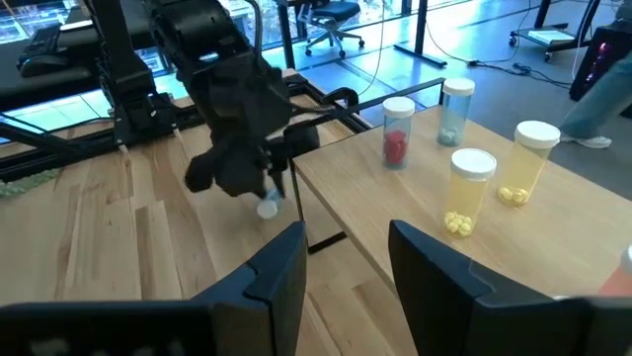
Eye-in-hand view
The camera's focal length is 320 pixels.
### how far apart the spot at (43, 78) and the spot at (357, 55)
Give it in meters. No need to be exact. Just the number.
2.9

### Depth estimate for the spot at (419, 26), please. Give it in meters. No need to be exact. Just the number.
3.2

### The spot at (460, 45) and the spot at (595, 273): which is further from the camera?
spot at (460, 45)

### Between the spot at (256, 223) and the spot at (456, 70), what's closest to the camera?
spot at (256, 223)

### The spot at (357, 55) is how far from the camera (meters)? No need to be exact. Just the number.
3.4

